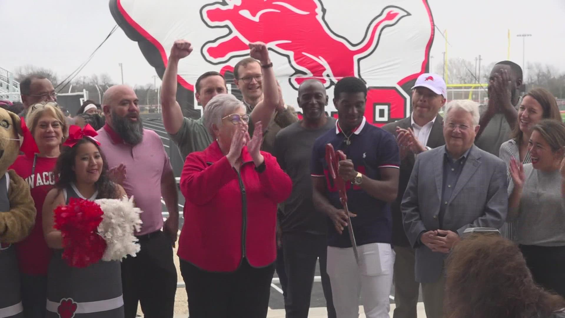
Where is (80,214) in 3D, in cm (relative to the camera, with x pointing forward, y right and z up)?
(285, -101, -28)

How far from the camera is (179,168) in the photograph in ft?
24.4

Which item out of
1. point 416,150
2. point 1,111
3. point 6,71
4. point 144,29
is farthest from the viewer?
point 6,71

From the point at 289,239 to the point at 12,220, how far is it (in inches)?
67.2

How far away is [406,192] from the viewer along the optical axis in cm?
346

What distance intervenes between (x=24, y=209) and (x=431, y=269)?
7.48 feet

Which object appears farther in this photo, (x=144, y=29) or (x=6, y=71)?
(x=6, y=71)

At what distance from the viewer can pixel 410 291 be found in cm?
386

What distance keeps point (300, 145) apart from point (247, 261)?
1.11 m

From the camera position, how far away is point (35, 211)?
3061mm

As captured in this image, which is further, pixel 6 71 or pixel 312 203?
pixel 6 71

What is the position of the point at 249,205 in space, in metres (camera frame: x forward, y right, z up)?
(2.97, -0.17, -0.24)

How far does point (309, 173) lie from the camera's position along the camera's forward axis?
150 inches

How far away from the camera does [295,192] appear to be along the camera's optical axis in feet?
12.6

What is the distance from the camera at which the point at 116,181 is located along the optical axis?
3314 mm

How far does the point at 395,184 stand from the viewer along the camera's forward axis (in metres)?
3.29

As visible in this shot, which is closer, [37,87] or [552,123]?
[552,123]

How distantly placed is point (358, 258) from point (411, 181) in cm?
59

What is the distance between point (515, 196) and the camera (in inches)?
127

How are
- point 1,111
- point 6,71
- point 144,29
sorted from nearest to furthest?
point 1,111 < point 144,29 < point 6,71

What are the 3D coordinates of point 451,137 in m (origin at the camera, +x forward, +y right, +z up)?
(3.29, 0.98, 0.13)

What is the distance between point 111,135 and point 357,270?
5.58 ft

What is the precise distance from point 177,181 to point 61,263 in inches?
123
